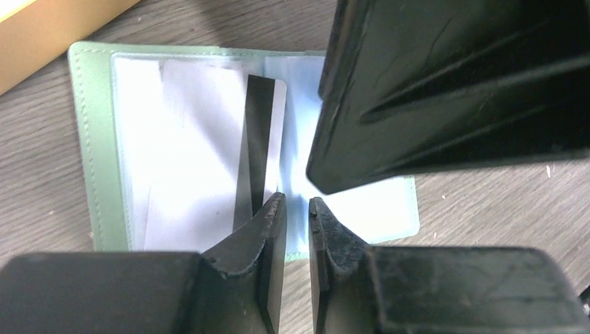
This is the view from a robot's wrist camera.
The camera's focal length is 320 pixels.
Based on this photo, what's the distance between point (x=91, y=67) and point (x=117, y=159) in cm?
Approximately 3.8 centimeters.
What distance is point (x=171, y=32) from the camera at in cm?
Approximately 14.6 centimeters.
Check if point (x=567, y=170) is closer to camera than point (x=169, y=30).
No.
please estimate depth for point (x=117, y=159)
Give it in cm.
Approximately 13.6 centimeters.
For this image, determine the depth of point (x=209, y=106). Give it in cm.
Approximately 14.2 centimeters.
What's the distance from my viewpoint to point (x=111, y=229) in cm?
Approximately 13.5 centimeters.
